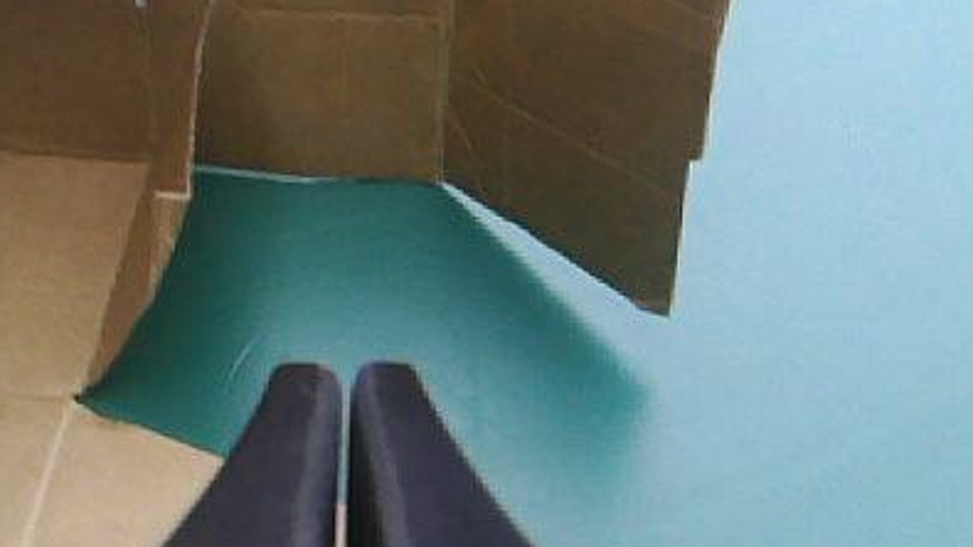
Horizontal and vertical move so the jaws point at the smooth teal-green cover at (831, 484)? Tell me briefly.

You'd go 5.4 in right and 5.4 in down.

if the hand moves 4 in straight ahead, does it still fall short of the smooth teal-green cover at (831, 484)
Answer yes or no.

Yes

